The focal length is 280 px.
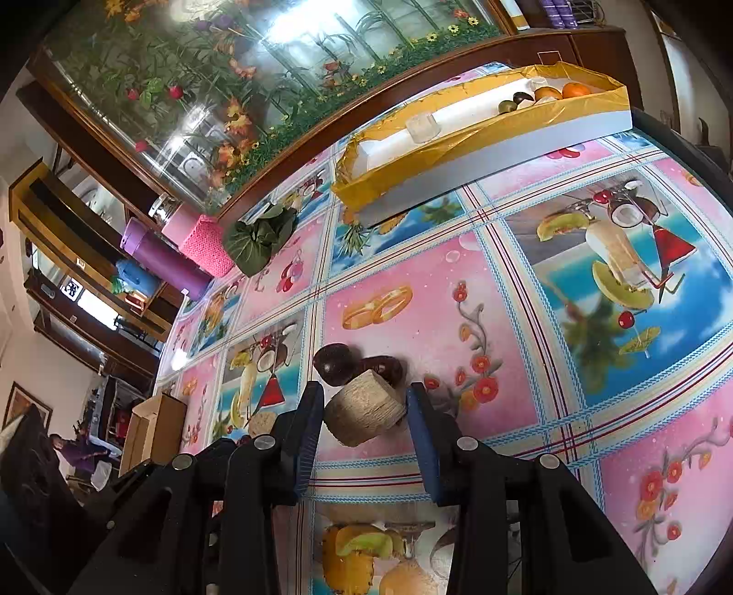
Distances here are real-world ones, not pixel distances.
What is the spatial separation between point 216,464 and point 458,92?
421 mm

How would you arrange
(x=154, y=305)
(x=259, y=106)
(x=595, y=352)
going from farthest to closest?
(x=154, y=305) → (x=259, y=106) → (x=595, y=352)

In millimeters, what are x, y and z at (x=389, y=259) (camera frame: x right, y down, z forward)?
(20, -42, 208)

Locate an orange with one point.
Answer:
(577,89)

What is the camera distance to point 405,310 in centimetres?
17.3

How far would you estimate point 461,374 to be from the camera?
0.430 ft

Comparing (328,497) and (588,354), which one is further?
(328,497)

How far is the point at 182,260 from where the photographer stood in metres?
0.475

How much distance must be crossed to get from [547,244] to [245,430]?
0.255 meters

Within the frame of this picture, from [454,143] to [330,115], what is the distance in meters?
1.123

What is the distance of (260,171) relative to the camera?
115.2 centimetres

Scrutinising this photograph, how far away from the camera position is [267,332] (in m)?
0.256

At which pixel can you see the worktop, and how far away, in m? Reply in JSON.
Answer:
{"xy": [458, 320], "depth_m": 0.147}

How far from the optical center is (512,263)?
14.3 cm

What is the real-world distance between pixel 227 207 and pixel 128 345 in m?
3.070

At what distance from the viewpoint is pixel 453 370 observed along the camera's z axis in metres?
0.134

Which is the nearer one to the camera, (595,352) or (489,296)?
(595,352)

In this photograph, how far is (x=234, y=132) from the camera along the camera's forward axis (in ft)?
3.259

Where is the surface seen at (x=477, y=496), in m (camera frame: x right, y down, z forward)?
(0.028, 0.044, 0.054)
